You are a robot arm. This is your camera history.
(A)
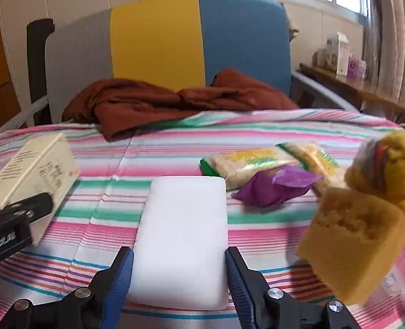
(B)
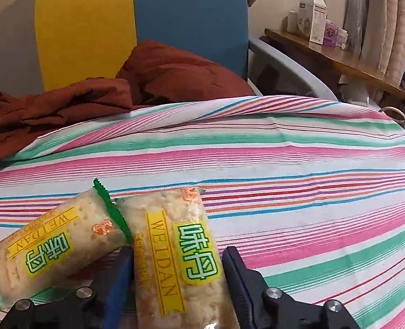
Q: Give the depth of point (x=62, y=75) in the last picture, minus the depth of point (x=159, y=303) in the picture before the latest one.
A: 51.4 centimeters.
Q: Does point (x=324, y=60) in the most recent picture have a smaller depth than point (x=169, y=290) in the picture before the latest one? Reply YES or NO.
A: NO.
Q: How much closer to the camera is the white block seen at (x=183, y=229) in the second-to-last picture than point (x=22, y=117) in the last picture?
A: 5.8 centimeters.
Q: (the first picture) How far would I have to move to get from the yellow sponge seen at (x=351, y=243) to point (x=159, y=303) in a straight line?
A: 11.1 centimeters.
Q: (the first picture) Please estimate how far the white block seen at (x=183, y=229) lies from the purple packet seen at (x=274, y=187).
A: 8.7 centimeters.
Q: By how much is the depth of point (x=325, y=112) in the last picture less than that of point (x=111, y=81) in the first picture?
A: 8.0 centimeters.
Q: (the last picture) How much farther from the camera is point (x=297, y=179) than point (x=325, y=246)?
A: 4.4 centimeters.
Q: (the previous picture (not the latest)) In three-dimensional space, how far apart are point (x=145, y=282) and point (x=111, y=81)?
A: 32.8 centimeters.
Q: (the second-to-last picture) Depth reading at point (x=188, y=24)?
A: 74.0 centimeters.
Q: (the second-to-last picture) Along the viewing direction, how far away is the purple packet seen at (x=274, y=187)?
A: 17.1 centimeters.
